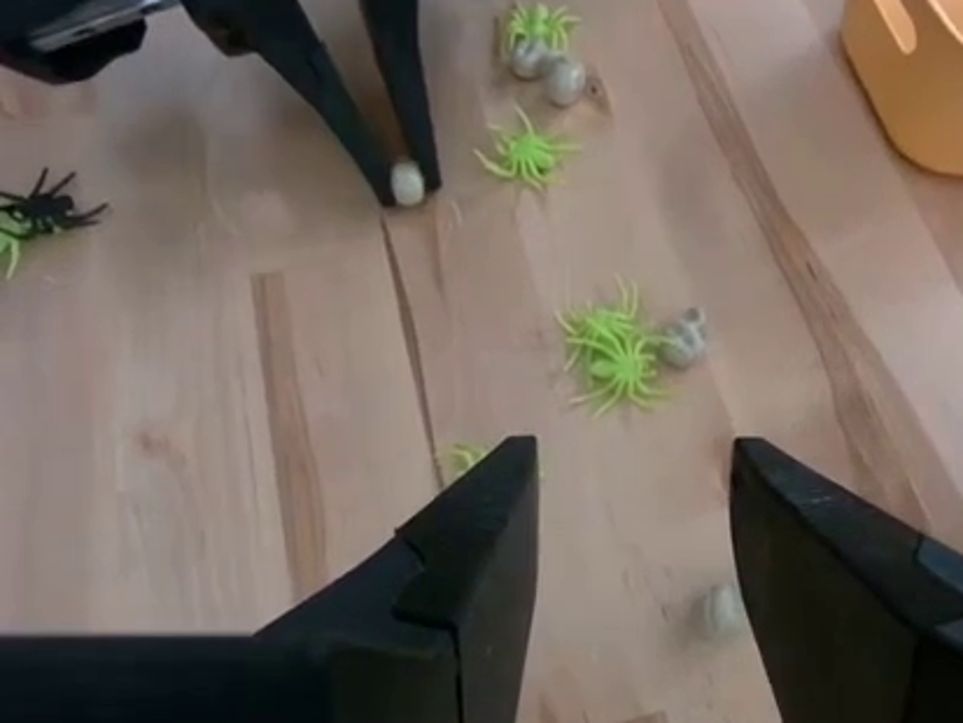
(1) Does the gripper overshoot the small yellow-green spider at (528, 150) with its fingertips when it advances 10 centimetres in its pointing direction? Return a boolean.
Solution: False
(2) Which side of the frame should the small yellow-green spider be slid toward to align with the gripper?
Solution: Right.
